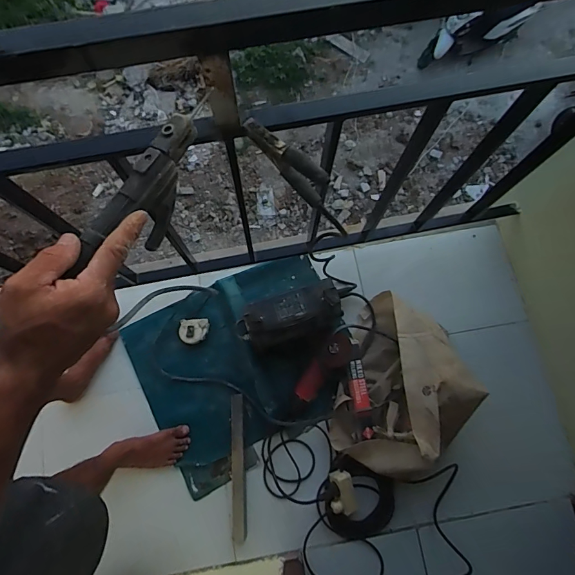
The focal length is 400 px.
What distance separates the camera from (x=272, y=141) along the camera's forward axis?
1.777 feet

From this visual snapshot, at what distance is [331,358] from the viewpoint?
3.674ft

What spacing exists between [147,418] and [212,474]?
24.1 cm

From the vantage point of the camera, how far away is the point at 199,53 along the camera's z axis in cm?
41.0

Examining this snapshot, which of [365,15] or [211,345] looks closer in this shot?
[365,15]

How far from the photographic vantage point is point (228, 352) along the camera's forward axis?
1186mm

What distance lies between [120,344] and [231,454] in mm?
464

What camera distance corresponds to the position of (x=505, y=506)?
3.498 feet

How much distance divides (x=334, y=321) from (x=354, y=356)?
0.122 m

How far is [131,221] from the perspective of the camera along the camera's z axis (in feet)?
1.119

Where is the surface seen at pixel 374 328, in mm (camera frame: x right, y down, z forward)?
(262, 123, 1198)

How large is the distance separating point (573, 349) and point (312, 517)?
3.096ft

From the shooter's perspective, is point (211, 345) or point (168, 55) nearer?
point (168, 55)

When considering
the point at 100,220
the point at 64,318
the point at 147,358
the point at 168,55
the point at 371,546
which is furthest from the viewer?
the point at 147,358

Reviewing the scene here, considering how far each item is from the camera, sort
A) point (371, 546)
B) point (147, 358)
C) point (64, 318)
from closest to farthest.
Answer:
point (64, 318) < point (371, 546) < point (147, 358)

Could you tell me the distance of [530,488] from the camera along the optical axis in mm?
1098

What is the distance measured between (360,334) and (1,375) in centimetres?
98.7

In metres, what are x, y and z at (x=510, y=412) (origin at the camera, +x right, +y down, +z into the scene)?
(0.700, 0.393, 1.250)

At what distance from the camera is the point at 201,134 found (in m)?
0.548

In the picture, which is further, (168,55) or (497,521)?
(497,521)

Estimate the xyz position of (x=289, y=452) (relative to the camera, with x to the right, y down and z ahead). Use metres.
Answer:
(0.006, 0.468, 1.133)

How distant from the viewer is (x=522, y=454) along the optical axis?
115.0 cm

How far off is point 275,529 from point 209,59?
1.096 metres
